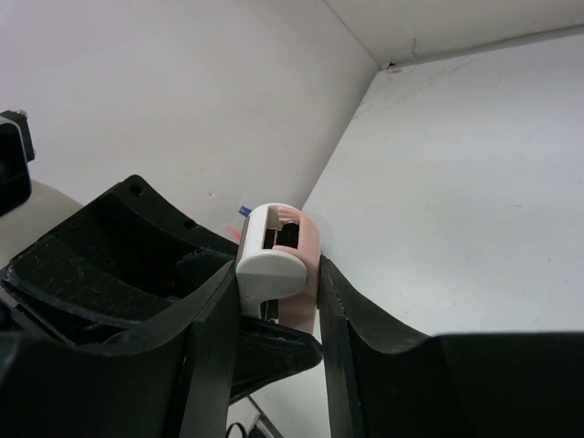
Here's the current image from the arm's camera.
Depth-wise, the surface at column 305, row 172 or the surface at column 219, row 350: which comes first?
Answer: the surface at column 219, row 350
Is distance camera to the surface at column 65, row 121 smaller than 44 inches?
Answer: yes
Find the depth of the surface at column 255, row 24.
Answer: 26.3 inches
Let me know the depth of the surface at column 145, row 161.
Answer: 24.0 inches
